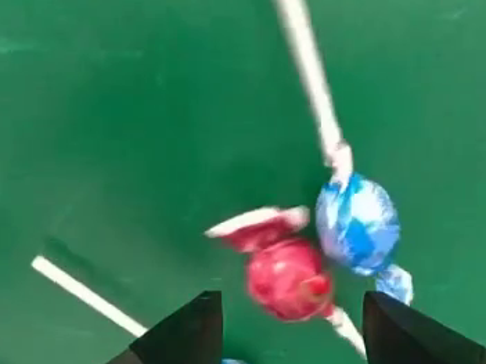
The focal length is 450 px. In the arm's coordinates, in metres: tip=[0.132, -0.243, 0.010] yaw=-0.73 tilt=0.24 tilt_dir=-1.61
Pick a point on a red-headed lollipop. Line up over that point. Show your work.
Red-headed lollipop: at (288, 277)
Where the gripper would land: (293, 298)
Error right in the picture ≈ -0.001 m
Error up in the picture ≈ 0.006 m
Picture right, in the arm's axes = (cos(yaw), sin(yaw)) = (cos(-0.73), sin(-0.73)) = (0.745, -0.667)
Picture up, in the arm's axes = (-sin(yaw), cos(yaw)) = (0.667, 0.745)
Move = error right × picture right + error up × picture up = -0.001 × (0.745, -0.667) + 0.006 × (0.667, 0.745) = (0.003, 0.005) m
Goal = tip + move = (0.132, -0.243) + (0.003, 0.005) = (0.135, -0.238) m
Distance to move = √(0.003² + 0.005²) = 0.006 m
Lined up to begin with (within 0.02 m)? 0.006 < 0.02, so yes
